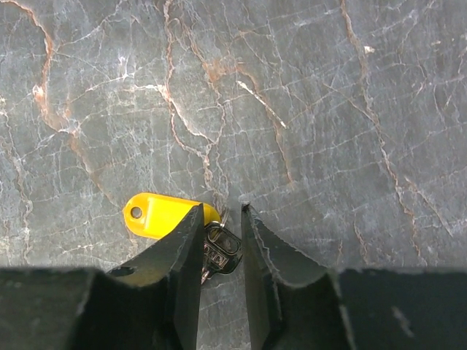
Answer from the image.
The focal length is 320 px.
Q: With a tolerance of 1.5 cm, is the gripper pointed at the yellow key?
(A) Yes
(B) No
A: (B) No
